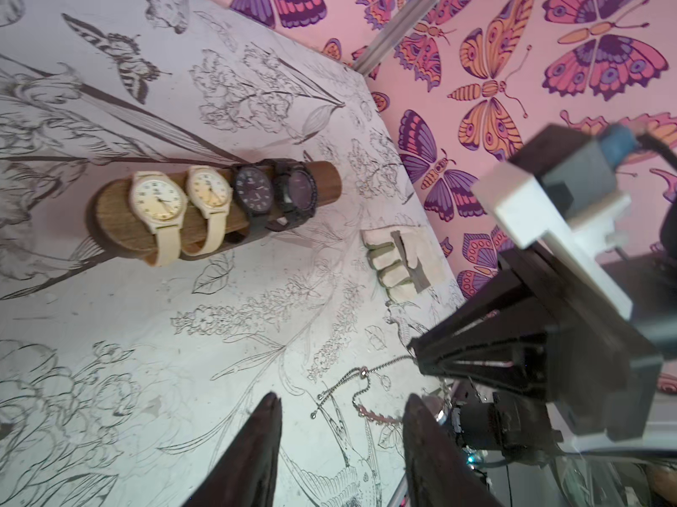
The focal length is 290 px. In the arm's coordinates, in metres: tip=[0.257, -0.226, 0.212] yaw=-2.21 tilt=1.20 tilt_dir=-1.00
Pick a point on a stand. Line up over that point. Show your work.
Stand: at (112, 220)
Spot straight below the gripper: (164, 434)
Gap right in the picture ~ -0.085 m
Gap up in the picture ~ 0.099 m
Picture right, in the arm's axes = (cos(yaw), sin(yaw)) = (cos(-2.21), sin(-2.21)) = (-0.597, -0.803)
Picture up, in the arm's axes = (-sin(yaw), cos(yaw)) = (0.803, -0.597)
Move = gap right * picture right + gap up * picture up = -0.085 * (-0.597, -0.803) + 0.099 * (0.803, -0.597) = (0.130, 0.009) m
New position = tip + move = (0.257, -0.226) + (0.130, 0.009) = (0.387, -0.217) m
Length of the move = sqrt(0.130**2 + 0.009**2) = 0.130 m
Lined up to begin with (within 0.02 m)? 0.130 >= 0.02, so no
